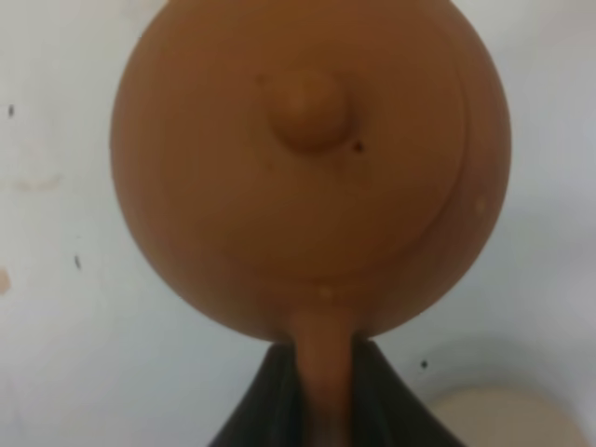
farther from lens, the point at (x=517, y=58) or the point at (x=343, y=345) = the point at (x=517, y=58)
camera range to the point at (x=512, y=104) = 27 cm
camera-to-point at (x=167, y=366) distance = 25 cm
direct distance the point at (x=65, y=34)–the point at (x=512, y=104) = 21 cm
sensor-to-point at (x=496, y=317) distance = 26 cm
